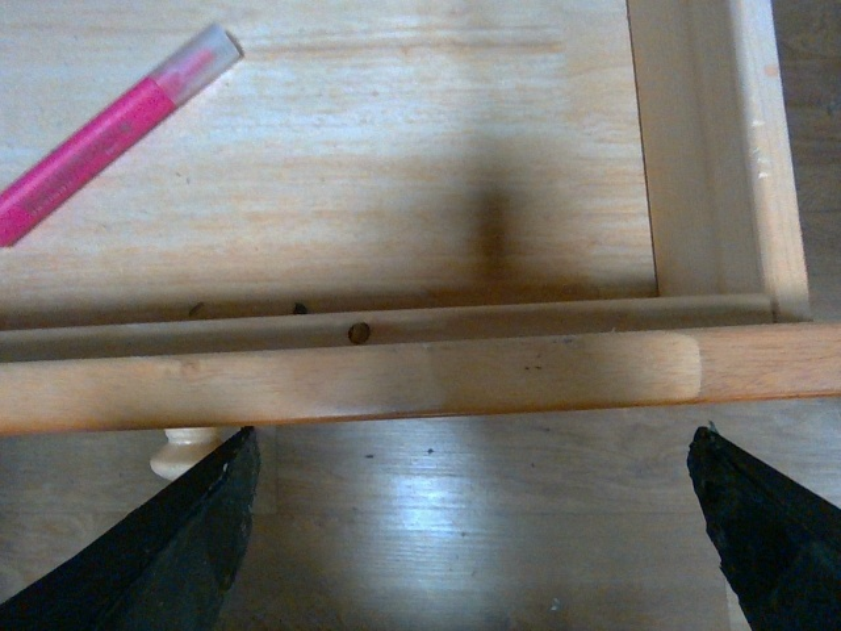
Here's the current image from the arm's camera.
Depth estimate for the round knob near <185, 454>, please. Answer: 16.2 centimeters
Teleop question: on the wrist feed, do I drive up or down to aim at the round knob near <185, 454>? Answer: down
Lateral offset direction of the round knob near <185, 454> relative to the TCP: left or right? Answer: left
